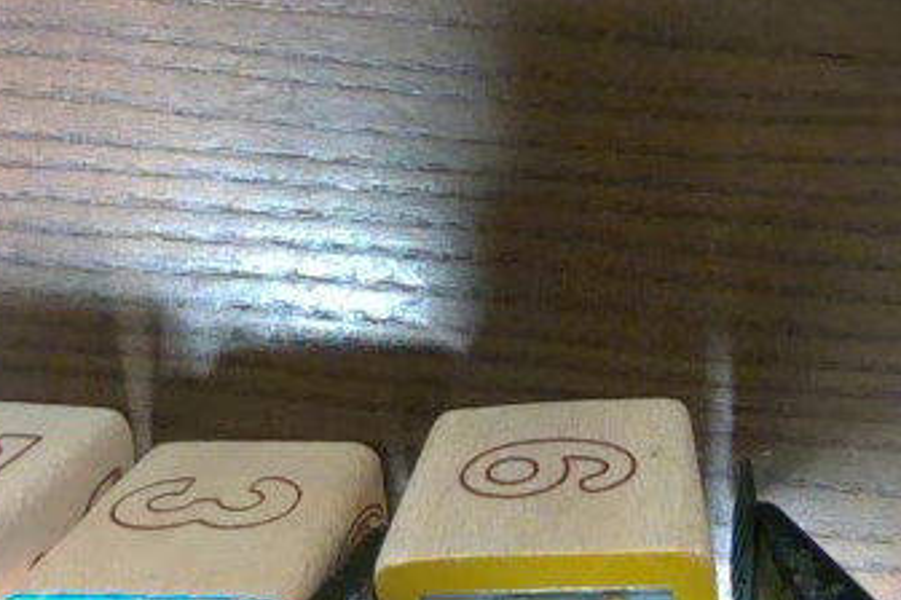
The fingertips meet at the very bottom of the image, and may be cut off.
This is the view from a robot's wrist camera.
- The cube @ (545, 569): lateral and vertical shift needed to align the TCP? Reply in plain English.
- Shift it 0.0 centimeters left and 1.6 centimeters up.
